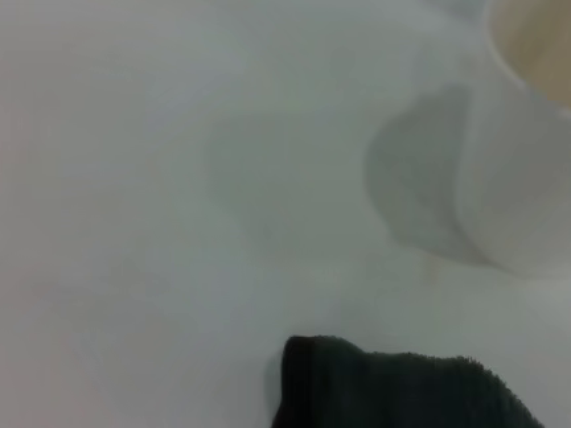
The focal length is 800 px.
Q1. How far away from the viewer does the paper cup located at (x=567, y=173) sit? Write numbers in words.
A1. Twenty-two centimetres.

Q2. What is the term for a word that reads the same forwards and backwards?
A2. A palindrome

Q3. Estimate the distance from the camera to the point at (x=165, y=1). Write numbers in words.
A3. Thirty-three centimetres.

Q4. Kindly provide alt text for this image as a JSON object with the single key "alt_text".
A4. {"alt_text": "Blurred close-up of a partly visible white cup on a pale surface, with a dark object at the bottom edge."}

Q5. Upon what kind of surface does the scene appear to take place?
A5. The scene appears to take place on a plain, pale surface.

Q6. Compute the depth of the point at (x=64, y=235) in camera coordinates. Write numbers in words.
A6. Twenty-six centimetres.

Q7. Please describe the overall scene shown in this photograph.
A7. The photograph gives a close, slightly blurred view of a pale surface, with part of a white cup at the upper right casting a grey shadow. A dark object with a fuzzy edge, possibly part of the gripper, intrudes at the bottom of the frame.

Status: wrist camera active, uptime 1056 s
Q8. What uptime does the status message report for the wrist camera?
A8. The reported uptime is 1056 s.

